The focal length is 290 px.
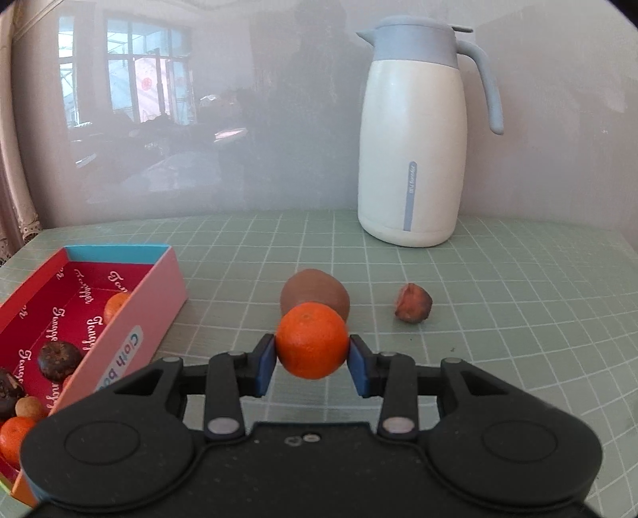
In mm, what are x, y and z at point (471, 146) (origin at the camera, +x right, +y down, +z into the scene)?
(229, -180, 361)

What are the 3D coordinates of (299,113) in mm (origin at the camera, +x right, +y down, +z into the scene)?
(-19, -216, 367)

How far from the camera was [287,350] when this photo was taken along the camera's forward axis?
118mm

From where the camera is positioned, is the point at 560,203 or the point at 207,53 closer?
the point at 207,53

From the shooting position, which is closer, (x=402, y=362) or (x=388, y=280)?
(x=402, y=362)

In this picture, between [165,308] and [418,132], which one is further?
[418,132]

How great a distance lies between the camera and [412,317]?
215mm

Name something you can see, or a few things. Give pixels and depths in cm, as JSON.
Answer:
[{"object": "white jug", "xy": [414, 135], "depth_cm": 26.1}, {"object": "orange", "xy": [311, 339], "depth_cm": 11.5}, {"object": "open pink-sided box", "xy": [156, 303], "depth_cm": 20.7}, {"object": "brown kiwi", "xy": [319, 294], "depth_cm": 20.1}, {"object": "green checked tablecloth", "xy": [518, 319], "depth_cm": 21.9}]

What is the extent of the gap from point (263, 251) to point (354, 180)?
0.583 ft

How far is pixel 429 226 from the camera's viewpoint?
0.305 m

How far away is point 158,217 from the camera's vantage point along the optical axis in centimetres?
47.1

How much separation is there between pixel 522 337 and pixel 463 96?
0.248 metres

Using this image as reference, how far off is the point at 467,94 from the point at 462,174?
0.147 metres

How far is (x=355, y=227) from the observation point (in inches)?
14.66

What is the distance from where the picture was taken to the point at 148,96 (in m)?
0.358

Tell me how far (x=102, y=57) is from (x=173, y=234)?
368 mm

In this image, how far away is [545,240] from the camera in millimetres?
331

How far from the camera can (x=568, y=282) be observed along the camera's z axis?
0.255 meters
